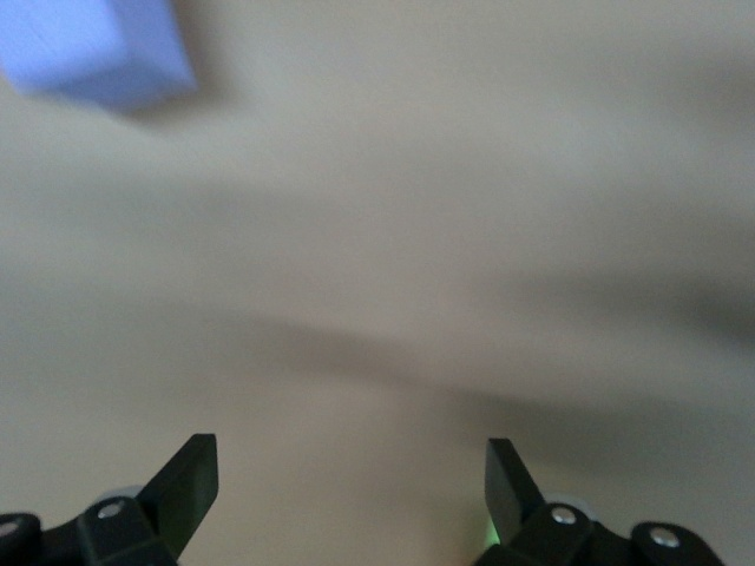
How far left or right should I steer the arm to line up with the purple block seen at (111, 53)? Tell me briefly.
Answer:
4 in left.
How far up or down in the gripper frame must the TCP shift to be aligned with the purple block seen at (111, 53)? Tell me briefly.
Answer:
The purple block seen at (111, 53) is 7 in up.
In this picture, how far from the camera is the purple block seen at (111, 53)? Tell me briefly.
Answer:
Roughly 8 in from the viewpoint.
